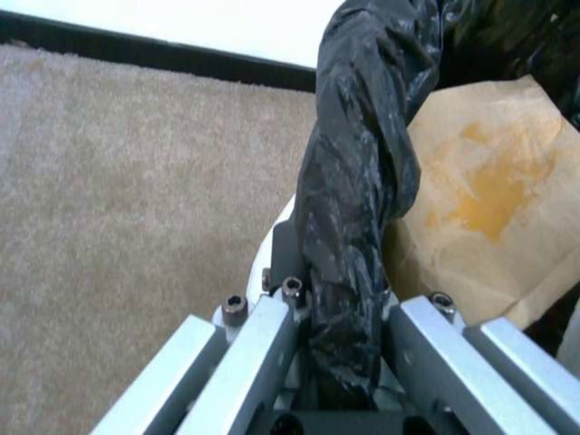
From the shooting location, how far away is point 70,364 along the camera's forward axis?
1.215ft

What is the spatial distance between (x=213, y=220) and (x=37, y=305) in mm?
251

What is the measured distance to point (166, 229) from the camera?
47.9 cm

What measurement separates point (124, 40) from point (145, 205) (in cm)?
27.2

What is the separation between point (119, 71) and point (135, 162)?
176 millimetres

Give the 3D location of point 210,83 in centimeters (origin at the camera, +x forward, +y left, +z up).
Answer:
(63.7, 17.0, 21.5)

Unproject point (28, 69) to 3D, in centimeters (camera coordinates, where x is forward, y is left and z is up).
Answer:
(52.6, 46.9, 19.6)

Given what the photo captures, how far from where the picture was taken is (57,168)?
0.469 meters

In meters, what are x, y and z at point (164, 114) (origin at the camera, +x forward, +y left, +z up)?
(0.571, 0.242, 0.147)

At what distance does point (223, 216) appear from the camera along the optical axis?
1.697 ft

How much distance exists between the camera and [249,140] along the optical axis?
1.978 ft

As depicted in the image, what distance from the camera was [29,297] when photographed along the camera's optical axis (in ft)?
1.269

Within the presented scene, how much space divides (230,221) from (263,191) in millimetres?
82

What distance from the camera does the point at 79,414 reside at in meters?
0.352

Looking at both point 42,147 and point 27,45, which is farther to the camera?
point 27,45

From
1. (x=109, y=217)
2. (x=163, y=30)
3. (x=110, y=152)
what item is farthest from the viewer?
(x=163, y=30)

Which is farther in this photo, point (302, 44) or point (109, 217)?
point (302, 44)

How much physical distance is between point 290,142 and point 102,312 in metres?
0.412

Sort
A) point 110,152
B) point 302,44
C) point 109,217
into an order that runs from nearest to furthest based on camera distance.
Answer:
point 109,217, point 110,152, point 302,44

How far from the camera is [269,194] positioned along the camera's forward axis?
0.564 m

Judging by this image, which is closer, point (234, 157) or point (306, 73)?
point (234, 157)

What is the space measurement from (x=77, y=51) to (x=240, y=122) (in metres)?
0.325

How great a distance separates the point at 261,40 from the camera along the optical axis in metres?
0.623
